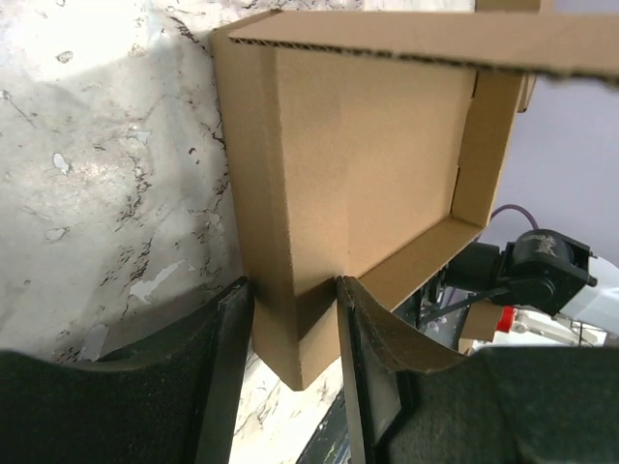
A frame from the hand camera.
When the spot at pixel column 352, row 348 and the spot at pixel column 513, row 167 are compared by camera distance, the farther is the spot at pixel column 513, row 167.
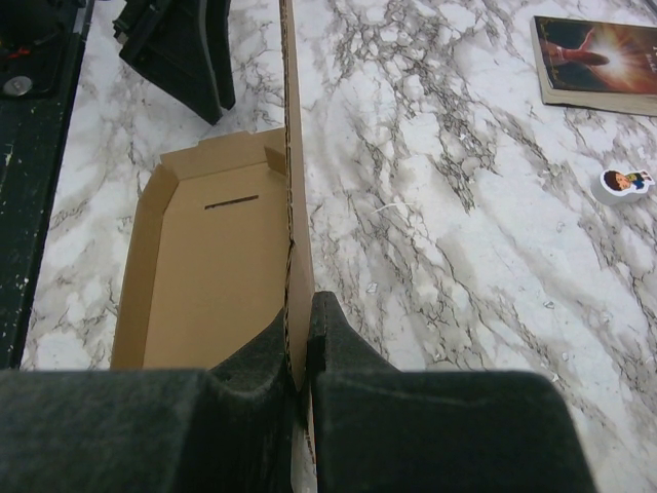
When the spot at pixel column 240, row 374 and the spot at pixel column 38, row 58 are compared by camera distance, the farther is the spot at pixel column 38, row 58.
